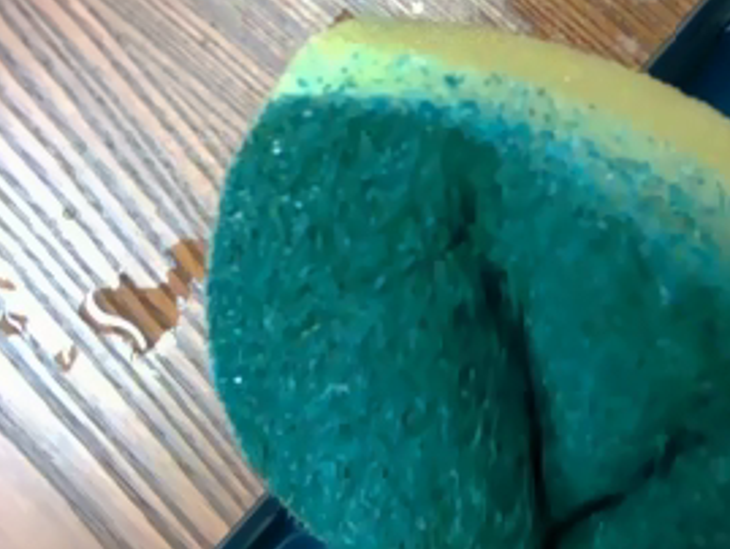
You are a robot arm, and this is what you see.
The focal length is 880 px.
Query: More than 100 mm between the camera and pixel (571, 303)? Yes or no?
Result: No
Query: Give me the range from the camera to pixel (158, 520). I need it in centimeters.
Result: Approximately 26.8 cm
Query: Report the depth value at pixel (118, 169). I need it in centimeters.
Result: Approximately 25.8 cm
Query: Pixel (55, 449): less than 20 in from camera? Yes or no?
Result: Yes
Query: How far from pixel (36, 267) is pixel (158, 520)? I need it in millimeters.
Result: Approximately 81 mm
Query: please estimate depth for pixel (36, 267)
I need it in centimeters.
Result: Approximately 26.8 cm
